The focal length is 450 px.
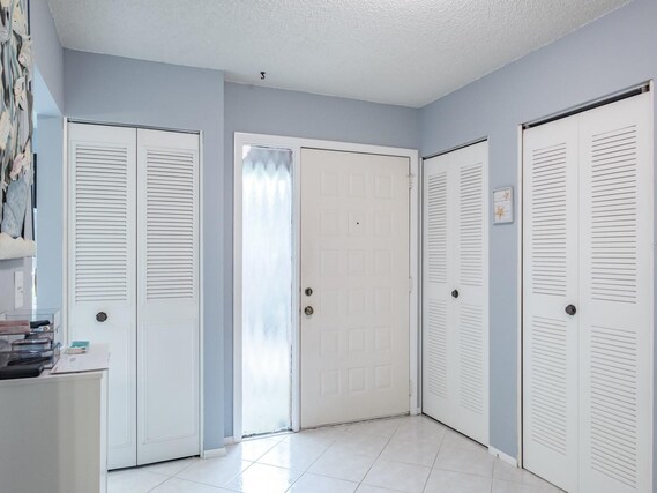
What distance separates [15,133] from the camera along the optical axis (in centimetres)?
151

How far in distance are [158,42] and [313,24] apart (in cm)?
91

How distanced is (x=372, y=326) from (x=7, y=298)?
2558 mm

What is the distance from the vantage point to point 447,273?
11.3 feet

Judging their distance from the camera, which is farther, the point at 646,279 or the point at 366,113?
the point at 366,113

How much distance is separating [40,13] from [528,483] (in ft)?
11.4

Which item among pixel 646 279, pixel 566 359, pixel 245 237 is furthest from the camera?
pixel 245 237

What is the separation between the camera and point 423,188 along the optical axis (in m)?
3.73

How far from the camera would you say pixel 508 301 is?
2863 millimetres

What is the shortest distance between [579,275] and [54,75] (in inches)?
117

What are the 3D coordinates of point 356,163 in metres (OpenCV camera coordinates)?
(0.22, -0.65, 3.53)

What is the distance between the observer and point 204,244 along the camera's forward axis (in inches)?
115

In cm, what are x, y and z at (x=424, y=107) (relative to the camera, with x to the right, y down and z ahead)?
(79, -114, 371)

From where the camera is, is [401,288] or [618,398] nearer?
[618,398]

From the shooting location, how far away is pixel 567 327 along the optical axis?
2505 mm

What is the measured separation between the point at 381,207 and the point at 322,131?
756 millimetres

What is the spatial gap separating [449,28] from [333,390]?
2560 millimetres

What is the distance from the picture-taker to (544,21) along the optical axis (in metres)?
2.33

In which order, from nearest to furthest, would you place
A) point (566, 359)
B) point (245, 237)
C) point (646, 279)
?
point (646, 279) → point (566, 359) → point (245, 237)

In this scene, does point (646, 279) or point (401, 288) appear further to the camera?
point (401, 288)

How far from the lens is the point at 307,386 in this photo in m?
3.36

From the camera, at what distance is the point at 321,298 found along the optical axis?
3404 mm

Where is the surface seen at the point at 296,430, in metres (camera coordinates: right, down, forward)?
(-0.24, 1.34, 3.30)
